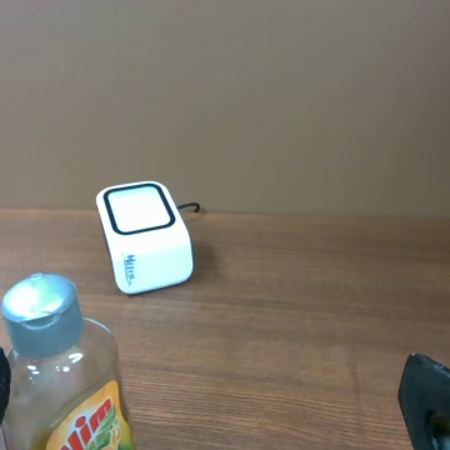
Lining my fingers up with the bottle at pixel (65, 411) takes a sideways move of 0.062 m to the left.
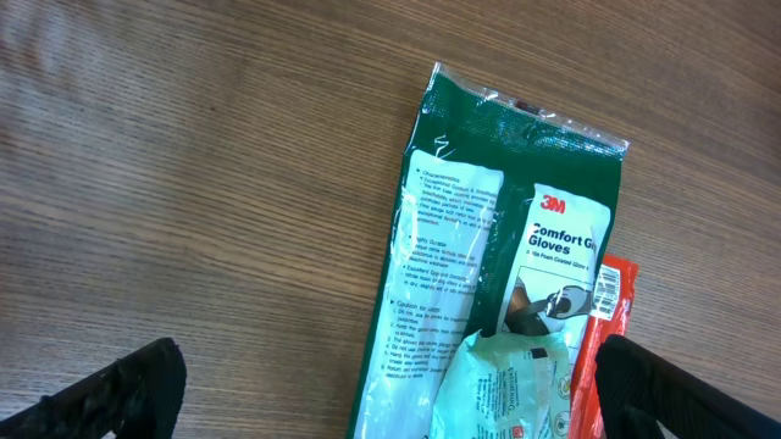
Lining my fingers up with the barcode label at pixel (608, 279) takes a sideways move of 0.130 m to the right.
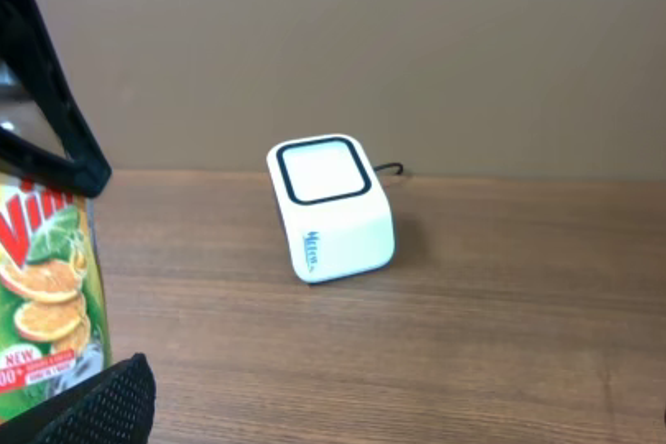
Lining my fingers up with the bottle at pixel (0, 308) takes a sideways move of 0.136 m to the left.
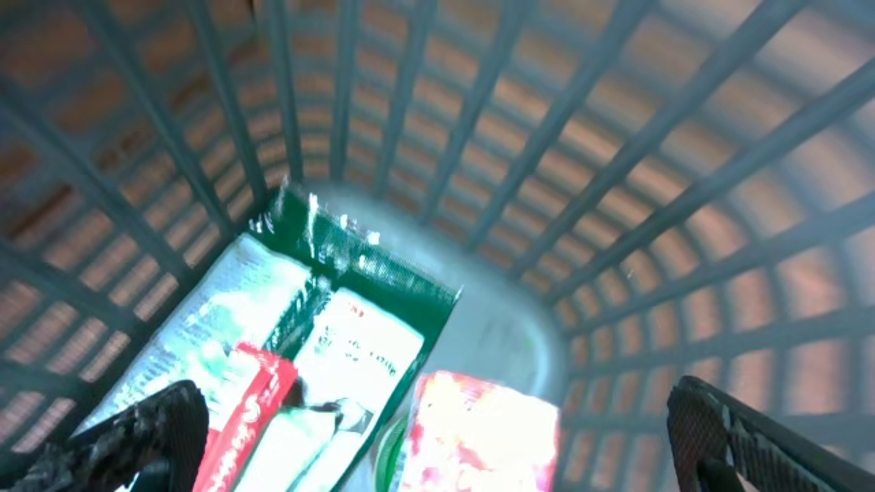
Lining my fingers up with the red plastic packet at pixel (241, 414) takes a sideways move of 0.091 m to the left.
